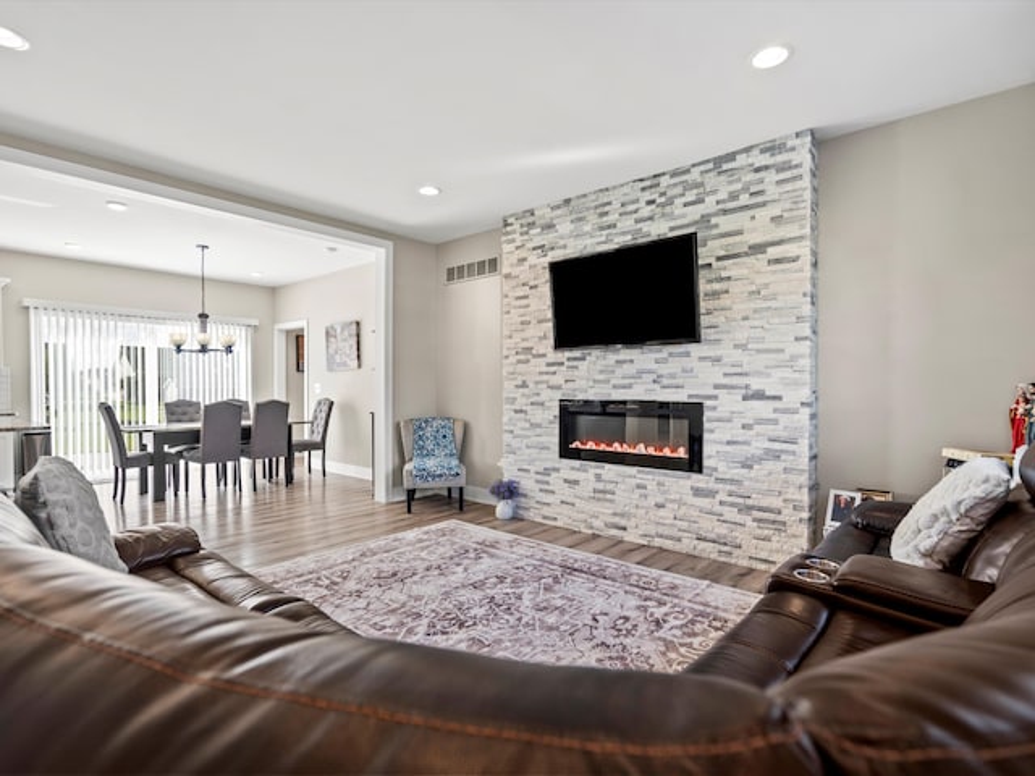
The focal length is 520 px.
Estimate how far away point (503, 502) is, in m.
4.770
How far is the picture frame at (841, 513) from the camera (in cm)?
317.8
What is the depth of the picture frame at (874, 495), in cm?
310.7
